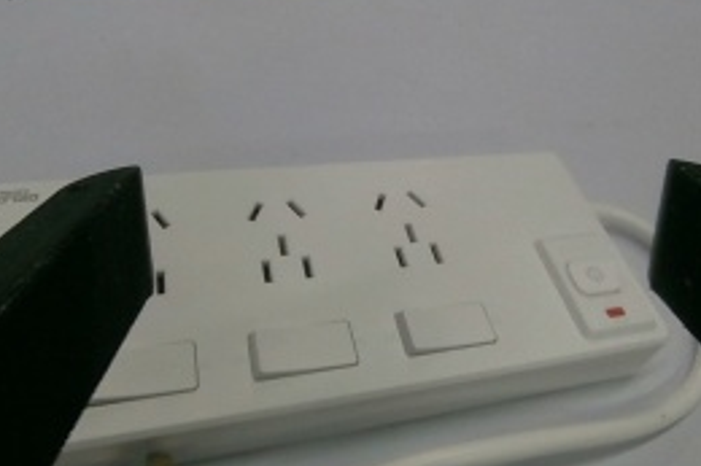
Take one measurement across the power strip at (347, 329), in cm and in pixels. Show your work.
Real size ≈ 8.6 cm
Edge pixels: (319, 168), (364, 426)
Size in pixels = sqrt((364 - 319)^2 + (426 - 168)^2) = 262 px
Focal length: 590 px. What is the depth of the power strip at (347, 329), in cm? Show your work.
Depth = focal length * real size / size in pixels = 590 * 8.6 / 262 = 19.4 cm
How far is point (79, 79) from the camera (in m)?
0.261
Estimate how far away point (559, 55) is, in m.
0.342
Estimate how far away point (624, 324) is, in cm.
18.6
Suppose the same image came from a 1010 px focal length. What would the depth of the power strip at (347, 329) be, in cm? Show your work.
Depth = focal length * real size / size in pixels = 1010 * 8.6 / 262 = 33.2 cm
